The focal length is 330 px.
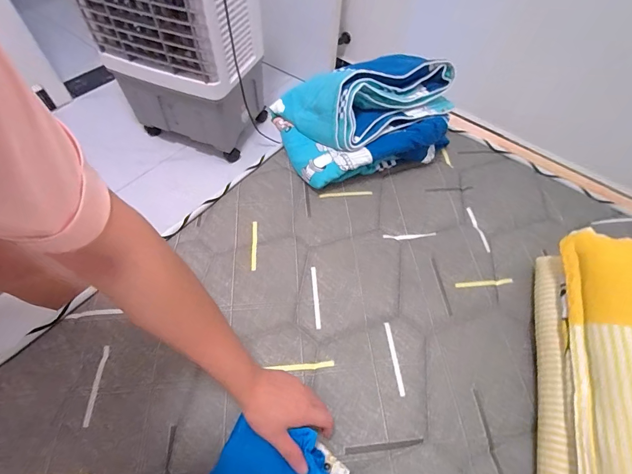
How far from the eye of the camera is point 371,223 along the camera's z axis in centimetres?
64.9

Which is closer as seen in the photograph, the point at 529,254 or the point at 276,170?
the point at 529,254

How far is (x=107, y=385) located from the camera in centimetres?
47.2

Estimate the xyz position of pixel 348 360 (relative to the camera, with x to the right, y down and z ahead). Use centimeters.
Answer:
(5.0, 18.8, 50.4)

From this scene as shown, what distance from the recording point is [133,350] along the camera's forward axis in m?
0.502

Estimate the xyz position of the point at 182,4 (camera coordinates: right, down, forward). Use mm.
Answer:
(-342, -597, 853)

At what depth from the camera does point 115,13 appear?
955 millimetres

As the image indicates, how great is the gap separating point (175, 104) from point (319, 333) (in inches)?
39.04

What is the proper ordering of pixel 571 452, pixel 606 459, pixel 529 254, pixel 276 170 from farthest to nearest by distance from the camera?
pixel 276 170 > pixel 529 254 > pixel 571 452 > pixel 606 459

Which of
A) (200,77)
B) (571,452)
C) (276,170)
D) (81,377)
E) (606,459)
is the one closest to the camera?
(606,459)

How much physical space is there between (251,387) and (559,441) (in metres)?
0.381

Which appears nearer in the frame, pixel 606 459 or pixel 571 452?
pixel 606 459

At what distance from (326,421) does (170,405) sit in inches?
8.68

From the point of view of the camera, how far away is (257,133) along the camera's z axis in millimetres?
1331

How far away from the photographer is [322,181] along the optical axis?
667 mm

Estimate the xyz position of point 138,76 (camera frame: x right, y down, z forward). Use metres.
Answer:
(-0.580, -0.527, 1.086)

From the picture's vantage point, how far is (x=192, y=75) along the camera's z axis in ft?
3.310

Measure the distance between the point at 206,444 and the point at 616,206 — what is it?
870 millimetres

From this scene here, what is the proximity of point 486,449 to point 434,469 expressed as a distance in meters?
0.079

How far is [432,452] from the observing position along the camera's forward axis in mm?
444

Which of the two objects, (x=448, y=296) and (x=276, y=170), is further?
(x=276, y=170)

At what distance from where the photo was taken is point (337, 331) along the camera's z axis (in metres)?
0.531

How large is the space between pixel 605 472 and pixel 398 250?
378 millimetres
